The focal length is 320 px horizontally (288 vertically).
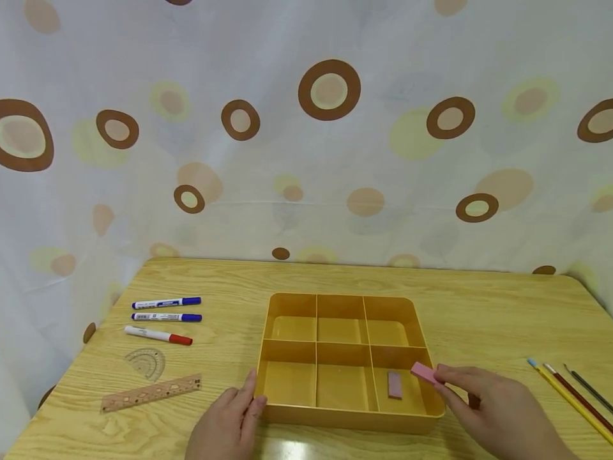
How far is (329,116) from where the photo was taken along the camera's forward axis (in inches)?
21.42

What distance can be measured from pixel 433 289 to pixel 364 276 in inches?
5.71

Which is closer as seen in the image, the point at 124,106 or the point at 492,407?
the point at 492,407

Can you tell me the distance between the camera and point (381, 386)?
1.694 ft

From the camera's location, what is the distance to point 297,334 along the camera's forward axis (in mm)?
608

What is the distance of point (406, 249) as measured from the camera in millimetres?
730

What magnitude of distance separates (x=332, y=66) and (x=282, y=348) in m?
0.528

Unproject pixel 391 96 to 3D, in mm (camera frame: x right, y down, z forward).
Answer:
(136, -241, 526)

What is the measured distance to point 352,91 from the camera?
20.51 inches

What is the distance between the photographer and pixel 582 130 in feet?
1.769

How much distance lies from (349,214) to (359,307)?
0.719ft

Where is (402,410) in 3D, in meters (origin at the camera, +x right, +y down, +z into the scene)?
(0.143, 0.301, 0.487)

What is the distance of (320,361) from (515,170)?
1.673 feet

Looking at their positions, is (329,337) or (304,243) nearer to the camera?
(329,337)

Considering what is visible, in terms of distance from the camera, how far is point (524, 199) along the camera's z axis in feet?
2.062

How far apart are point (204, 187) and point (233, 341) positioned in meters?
0.346

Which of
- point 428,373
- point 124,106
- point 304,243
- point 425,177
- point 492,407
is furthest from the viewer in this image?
point 304,243

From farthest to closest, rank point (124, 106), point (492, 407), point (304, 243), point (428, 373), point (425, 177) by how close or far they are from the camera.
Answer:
point (304, 243), point (425, 177), point (124, 106), point (428, 373), point (492, 407)

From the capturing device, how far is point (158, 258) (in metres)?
0.781

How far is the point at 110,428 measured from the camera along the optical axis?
461 millimetres

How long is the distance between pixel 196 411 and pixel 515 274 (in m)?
0.712

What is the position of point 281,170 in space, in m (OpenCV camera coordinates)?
(-0.049, -0.130, 0.617)

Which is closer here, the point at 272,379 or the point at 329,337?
the point at 272,379
